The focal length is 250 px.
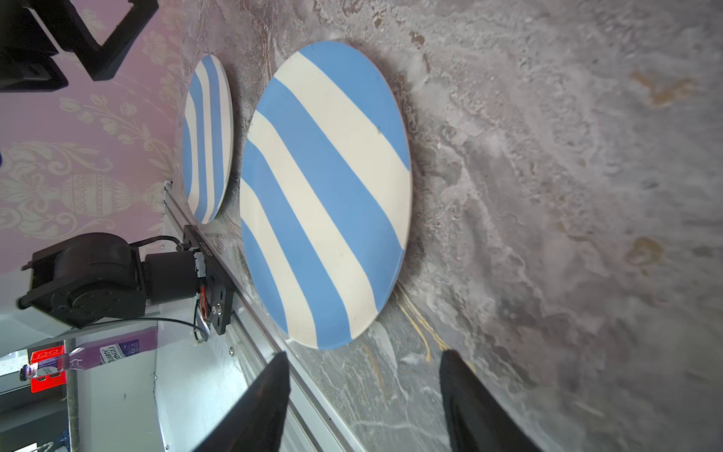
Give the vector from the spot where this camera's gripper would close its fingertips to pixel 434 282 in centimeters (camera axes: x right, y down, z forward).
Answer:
(3.7, -2.1, 3.5)

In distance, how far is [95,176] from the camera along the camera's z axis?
1.596 ft

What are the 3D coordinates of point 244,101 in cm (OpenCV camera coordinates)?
(-13.1, -12.2, 27.8)

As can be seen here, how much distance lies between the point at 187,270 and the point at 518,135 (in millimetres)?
387

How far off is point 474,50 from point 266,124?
17.9cm

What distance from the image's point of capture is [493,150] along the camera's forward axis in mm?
110

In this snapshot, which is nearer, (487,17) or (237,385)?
(487,17)

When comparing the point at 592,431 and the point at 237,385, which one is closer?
the point at 592,431

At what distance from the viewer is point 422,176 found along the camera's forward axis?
0.133 metres

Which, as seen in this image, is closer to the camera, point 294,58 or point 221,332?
point 294,58

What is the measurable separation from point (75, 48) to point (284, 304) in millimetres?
242

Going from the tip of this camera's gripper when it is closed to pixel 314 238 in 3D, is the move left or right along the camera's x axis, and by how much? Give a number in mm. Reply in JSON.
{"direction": "left", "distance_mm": 35}

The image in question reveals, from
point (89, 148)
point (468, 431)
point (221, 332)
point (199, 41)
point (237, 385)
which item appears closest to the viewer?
point (468, 431)

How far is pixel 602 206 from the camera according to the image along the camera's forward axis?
8.6 cm

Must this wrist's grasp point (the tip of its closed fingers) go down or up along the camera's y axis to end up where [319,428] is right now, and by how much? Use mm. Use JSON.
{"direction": "down", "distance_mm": 102}

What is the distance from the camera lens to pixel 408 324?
14.0 cm

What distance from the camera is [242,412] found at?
66 millimetres

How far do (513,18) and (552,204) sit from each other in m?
0.072

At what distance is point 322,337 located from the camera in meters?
0.176

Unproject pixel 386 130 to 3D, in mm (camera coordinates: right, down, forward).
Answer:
(12, -46, 137)

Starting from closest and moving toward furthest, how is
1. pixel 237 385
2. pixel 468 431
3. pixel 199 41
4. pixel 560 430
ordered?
pixel 468 431 → pixel 560 430 → pixel 237 385 → pixel 199 41

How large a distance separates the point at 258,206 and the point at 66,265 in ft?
0.671

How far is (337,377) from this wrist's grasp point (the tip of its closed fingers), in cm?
10.5

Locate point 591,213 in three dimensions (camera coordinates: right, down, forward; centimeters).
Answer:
(7.9, -0.3, 8.8)

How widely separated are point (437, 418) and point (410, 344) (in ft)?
0.113

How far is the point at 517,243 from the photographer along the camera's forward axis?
0.339 ft

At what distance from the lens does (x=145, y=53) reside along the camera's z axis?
480mm
